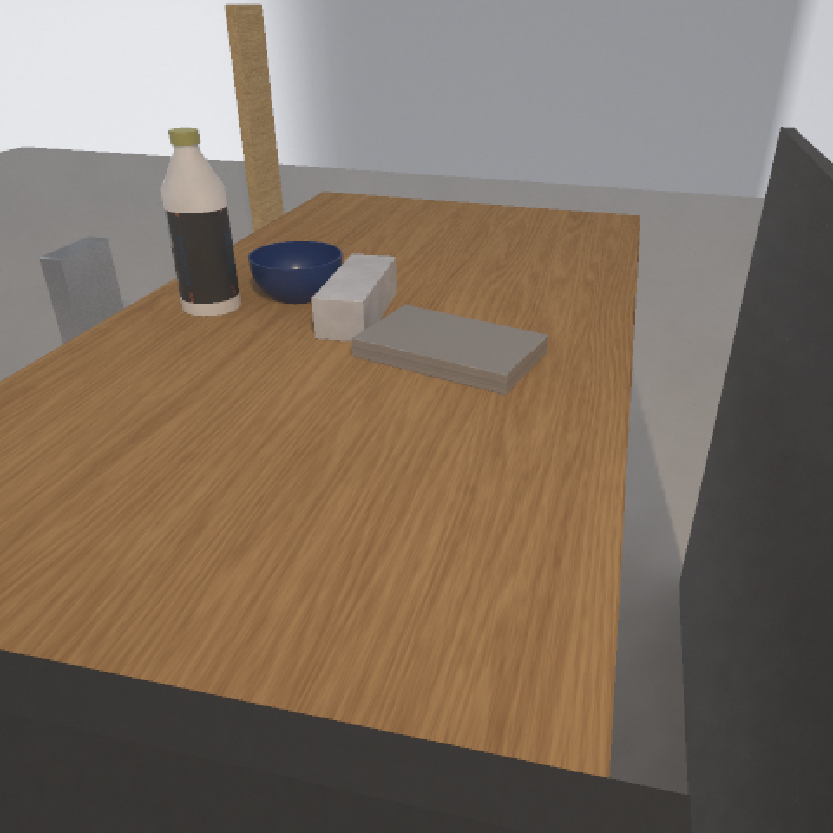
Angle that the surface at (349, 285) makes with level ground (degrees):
0
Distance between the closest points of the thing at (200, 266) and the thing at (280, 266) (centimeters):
1.6
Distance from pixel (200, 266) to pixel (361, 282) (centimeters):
17.9
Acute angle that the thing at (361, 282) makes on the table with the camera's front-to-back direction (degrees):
12
